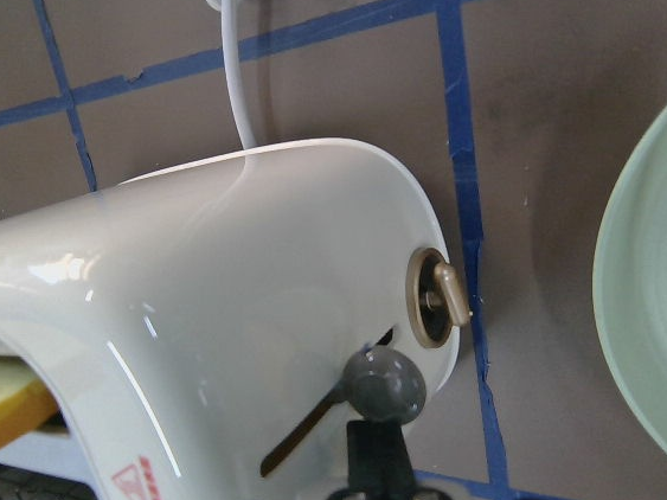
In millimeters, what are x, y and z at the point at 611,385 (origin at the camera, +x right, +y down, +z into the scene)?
(119, 58, 233)

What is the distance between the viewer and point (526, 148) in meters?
0.219

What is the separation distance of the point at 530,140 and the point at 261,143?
5.17 inches

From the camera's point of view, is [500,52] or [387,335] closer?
[387,335]

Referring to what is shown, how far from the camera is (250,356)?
0.137 metres

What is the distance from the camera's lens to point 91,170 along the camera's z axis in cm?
35.4

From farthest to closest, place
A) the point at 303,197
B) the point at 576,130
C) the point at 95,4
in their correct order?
1. the point at 95,4
2. the point at 576,130
3. the point at 303,197

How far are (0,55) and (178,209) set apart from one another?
11.39 inches

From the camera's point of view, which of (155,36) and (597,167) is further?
(155,36)

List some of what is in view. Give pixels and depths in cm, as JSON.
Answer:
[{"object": "lever", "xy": [383, 382], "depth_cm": 15.7}]

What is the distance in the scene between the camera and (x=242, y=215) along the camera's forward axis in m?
0.161

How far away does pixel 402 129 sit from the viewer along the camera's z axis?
24.2cm

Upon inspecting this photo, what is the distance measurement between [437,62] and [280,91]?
80 millimetres

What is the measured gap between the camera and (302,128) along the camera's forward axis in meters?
0.266

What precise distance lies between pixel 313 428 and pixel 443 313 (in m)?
0.085

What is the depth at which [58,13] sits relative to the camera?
32.2 cm

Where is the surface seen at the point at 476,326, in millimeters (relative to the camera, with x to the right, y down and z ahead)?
(67, 36, 255)

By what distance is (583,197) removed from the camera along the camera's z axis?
0.215 m
